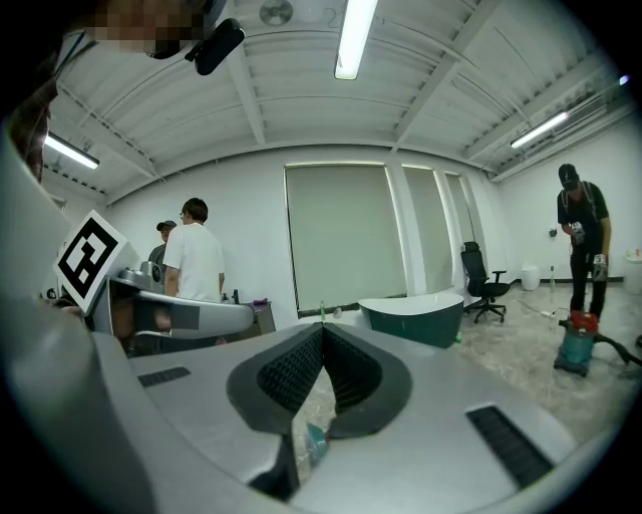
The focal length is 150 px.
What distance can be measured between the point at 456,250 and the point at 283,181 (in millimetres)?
2914

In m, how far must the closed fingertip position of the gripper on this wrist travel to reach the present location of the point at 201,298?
1.134

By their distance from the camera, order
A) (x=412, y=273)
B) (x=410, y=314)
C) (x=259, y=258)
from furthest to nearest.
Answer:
(x=412, y=273) > (x=259, y=258) > (x=410, y=314)

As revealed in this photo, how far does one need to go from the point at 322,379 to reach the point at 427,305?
4.388 feet

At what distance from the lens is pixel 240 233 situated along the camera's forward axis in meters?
1.736

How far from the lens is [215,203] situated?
173.5cm

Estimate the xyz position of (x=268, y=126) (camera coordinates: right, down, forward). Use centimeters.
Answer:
(-72.5, -165.0, 159.9)

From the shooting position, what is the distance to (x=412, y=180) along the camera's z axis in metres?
2.209

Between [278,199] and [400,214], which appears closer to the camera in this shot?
[278,199]

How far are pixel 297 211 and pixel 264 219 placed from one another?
466mm

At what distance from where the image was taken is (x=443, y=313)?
118.2 centimetres

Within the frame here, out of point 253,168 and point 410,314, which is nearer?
point 410,314

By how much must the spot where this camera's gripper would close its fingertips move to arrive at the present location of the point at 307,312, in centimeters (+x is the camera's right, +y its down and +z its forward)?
(-21.1, 77.4, 188.0)

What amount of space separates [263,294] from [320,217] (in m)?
1.236

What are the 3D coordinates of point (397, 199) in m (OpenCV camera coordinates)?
(1.118, -0.798, 2.085)

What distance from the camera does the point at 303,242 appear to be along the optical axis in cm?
198.4

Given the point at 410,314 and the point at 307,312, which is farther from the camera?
the point at 307,312

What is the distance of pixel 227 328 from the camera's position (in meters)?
0.105

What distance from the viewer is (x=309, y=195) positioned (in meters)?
2.044

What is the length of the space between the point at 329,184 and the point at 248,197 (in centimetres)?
113.6

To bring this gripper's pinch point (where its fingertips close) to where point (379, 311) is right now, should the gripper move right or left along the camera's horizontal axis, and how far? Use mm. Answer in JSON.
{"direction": "right", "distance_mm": 496}

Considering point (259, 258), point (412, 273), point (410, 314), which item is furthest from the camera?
point (412, 273)

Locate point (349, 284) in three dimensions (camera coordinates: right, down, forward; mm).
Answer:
(351, 434, 1993)

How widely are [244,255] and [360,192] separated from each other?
1.815 meters

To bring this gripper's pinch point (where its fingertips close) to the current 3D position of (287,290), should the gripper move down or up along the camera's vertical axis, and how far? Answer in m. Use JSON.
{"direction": "down", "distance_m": 0.399}

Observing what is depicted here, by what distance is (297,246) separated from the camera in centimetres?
197.3

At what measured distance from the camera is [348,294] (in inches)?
78.00
